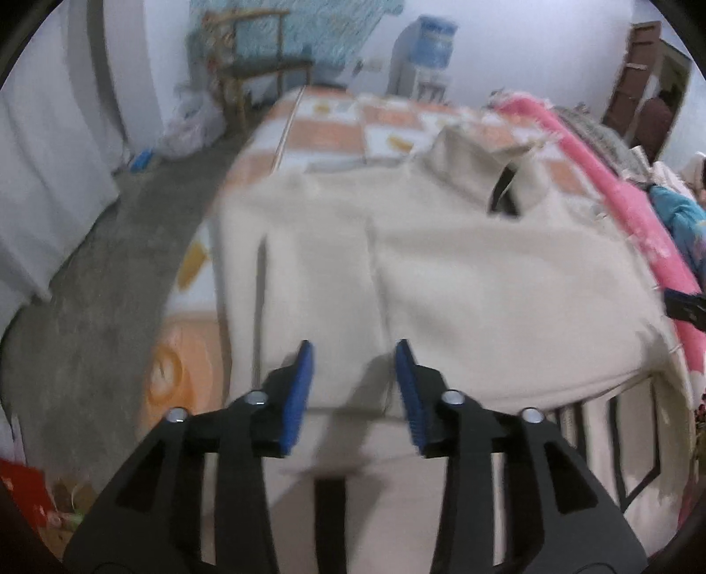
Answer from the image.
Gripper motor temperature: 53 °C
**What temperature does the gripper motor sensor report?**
53 °C

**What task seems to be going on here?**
A piece of clothing laid out on a bed seems to be being handled or folded.

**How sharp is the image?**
The image is rather soft and blurry.

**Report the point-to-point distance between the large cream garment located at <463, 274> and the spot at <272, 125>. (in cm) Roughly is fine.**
30

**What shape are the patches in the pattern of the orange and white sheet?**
Squares, like a checkerboard

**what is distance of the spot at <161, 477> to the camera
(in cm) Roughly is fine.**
4

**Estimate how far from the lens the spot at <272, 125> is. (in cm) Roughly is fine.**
31

